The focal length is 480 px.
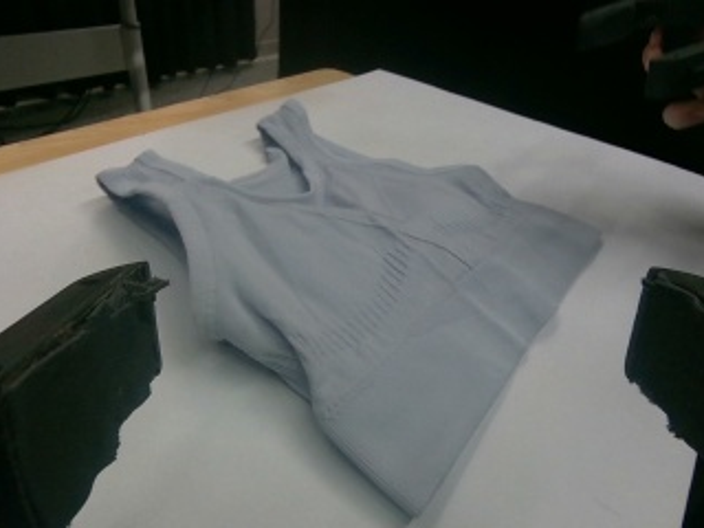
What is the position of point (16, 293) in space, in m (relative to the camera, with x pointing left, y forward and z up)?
(0.203, 0.285, -0.018)

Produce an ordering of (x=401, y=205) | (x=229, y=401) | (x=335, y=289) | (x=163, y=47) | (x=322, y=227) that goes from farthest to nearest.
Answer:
1. (x=163, y=47)
2. (x=401, y=205)
3. (x=322, y=227)
4. (x=335, y=289)
5. (x=229, y=401)

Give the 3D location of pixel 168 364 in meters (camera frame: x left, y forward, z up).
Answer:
(0.099, 0.256, -0.054)

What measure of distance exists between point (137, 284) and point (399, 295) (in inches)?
8.34

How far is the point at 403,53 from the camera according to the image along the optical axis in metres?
0.835

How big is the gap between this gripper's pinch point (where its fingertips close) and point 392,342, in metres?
0.148

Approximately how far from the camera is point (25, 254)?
1.033ft

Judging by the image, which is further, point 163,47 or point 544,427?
point 163,47

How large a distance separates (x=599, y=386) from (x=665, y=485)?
59 mm

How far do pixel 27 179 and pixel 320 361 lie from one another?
12.61 inches

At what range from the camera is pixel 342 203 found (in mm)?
371

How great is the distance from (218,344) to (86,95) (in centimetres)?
199.3

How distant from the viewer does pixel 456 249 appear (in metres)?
0.319

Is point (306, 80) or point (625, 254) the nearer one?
point (625, 254)

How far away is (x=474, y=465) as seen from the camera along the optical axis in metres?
0.229

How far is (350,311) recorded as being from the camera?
265 mm

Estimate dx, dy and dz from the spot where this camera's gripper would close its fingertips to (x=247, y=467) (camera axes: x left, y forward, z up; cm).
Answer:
(5.6, 10.2, -8.5)

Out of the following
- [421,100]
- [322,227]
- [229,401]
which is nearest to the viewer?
[229,401]

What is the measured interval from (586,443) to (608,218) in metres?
0.261

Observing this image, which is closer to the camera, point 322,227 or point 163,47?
point 322,227

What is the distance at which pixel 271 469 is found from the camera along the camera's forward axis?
0.710 ft

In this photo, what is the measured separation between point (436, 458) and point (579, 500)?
0.069 metres

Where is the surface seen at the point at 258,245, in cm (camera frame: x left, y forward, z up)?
(5.4, 27.7, 1.1)

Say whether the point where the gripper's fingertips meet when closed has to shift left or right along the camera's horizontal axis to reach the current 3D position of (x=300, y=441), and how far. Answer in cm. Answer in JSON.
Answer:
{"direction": "left", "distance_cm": 3.3}

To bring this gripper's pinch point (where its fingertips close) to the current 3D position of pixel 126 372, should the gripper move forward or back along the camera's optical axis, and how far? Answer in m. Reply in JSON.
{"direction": "back", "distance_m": 0.037}

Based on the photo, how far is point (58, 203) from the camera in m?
0.365

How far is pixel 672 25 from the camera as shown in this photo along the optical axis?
32.4 centimetres
